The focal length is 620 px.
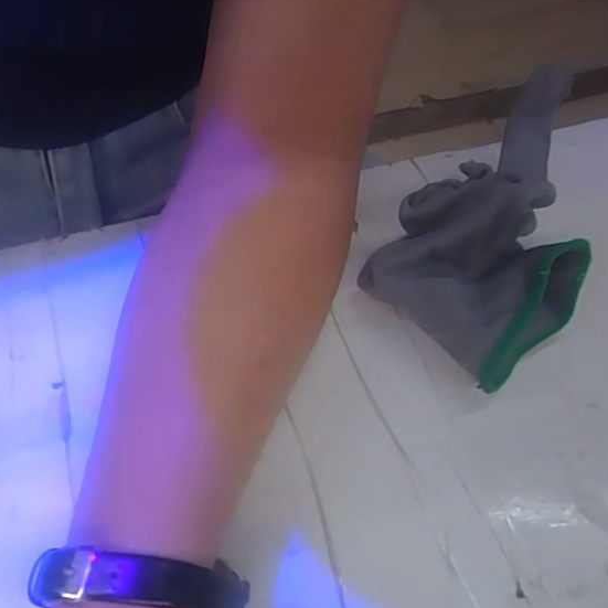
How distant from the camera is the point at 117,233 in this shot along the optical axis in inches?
11.79

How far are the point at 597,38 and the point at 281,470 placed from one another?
2.504 feet

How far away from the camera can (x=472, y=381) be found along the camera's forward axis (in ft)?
0.76

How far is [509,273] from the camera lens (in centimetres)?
24.9

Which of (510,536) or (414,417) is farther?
(414,417)

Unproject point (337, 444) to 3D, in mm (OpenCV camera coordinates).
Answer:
(12, 52, 230)

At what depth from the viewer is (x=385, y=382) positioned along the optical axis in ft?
0.80

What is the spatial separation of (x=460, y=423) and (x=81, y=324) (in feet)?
0.54

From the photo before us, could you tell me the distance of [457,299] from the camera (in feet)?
0.79

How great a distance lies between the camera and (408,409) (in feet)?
0.77

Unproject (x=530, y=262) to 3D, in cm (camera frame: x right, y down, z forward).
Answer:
(9.0, -1.7, 24.4)

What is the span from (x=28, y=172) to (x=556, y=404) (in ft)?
1.02

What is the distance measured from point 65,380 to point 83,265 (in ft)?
0.21

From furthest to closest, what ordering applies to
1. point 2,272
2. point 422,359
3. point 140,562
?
point 2,272 > point 422,359 > point 140,562

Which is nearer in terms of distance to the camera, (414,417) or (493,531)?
(493,531)

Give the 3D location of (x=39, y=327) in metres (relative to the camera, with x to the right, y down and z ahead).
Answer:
(-0.116, 0.010, 0.271)

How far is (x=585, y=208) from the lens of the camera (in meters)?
0.37

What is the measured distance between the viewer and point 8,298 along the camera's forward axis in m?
0.28

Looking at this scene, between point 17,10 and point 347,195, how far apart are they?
0.26 m

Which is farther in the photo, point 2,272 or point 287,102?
point 2,272

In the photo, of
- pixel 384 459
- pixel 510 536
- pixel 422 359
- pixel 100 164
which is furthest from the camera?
pixel 100 164

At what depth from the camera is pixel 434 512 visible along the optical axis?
0.21 meters

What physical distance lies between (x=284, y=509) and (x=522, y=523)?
0.08 m
